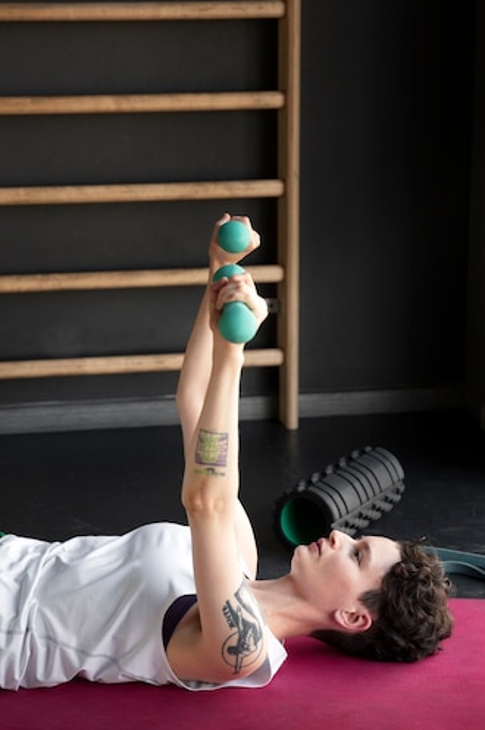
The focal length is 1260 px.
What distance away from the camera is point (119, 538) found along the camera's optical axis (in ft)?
8.97

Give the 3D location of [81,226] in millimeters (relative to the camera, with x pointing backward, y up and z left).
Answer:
(-4671, 511, 596)

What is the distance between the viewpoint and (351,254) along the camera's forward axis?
15.9 feet

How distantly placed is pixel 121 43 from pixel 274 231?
0.89 metres

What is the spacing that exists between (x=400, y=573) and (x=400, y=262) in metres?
2.42

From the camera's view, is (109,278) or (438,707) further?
(109,278)

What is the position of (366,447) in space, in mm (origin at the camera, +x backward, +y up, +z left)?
(-4327, -284, -428)

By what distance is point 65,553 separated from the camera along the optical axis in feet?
8.80

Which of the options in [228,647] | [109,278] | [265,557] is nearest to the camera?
[228,647]

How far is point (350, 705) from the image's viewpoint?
2.63 metres

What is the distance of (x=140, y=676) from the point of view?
2654 millimetres

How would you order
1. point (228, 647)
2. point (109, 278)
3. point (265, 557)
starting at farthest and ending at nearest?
point (109, 278), point (265, 557), point (228, 647)

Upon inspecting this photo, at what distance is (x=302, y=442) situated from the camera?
4.58 metres

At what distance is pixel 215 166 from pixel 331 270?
0.60 metres

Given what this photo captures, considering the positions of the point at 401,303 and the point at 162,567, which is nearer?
the point at 162,567

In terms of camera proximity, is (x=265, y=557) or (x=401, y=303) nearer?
(x=265, y=557)

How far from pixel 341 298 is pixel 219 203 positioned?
0.61 m

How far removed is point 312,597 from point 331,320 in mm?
2356

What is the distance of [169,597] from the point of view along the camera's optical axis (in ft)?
8.36

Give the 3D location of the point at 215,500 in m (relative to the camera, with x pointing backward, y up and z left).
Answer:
(-2.29, -0.25, 0.05)

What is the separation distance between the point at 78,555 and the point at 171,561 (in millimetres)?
206

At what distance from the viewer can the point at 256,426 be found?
15.7ft

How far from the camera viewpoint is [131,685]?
8.93ft
